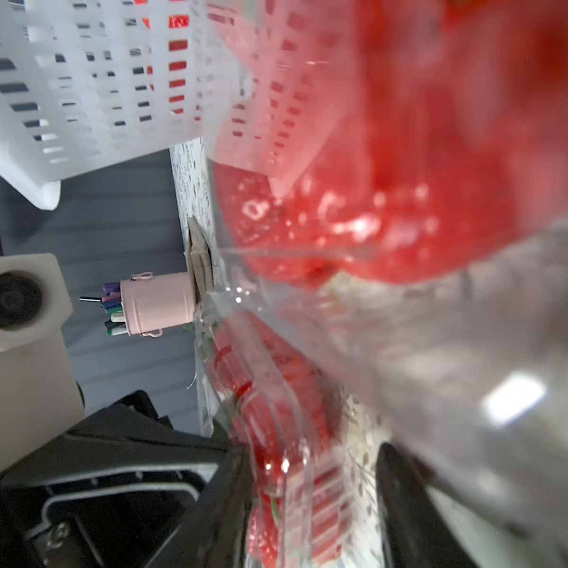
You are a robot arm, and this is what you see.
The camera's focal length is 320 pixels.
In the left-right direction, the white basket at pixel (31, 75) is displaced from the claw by 10 centimeters left.
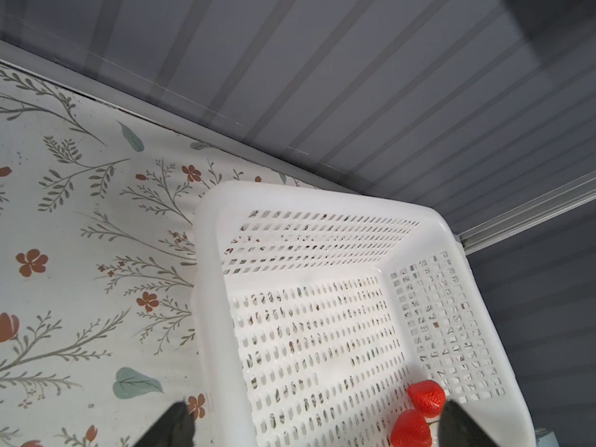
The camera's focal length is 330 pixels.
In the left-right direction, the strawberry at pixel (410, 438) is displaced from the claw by 10 centimeters right.
